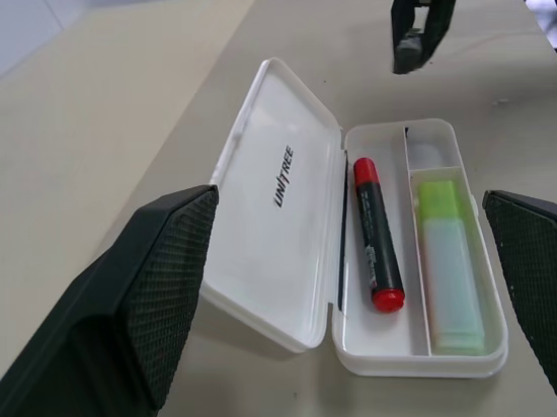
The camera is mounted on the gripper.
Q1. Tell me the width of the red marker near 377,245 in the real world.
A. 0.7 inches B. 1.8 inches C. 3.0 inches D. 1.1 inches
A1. A.

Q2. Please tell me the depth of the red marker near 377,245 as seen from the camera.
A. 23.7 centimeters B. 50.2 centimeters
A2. A.

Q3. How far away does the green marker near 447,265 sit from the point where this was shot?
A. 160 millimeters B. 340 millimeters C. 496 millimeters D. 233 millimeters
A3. D.

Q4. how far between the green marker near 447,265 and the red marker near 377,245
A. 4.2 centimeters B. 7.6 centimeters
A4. A.

